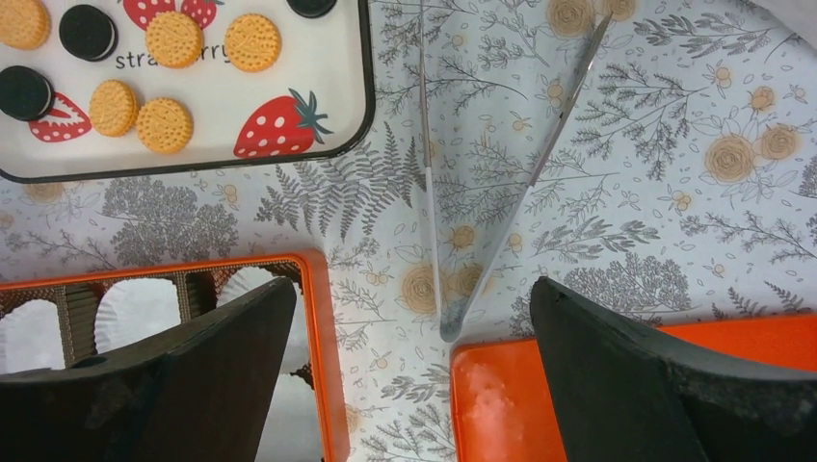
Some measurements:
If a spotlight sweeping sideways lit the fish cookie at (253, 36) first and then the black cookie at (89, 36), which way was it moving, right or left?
left

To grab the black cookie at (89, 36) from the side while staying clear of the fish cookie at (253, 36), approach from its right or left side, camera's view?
left

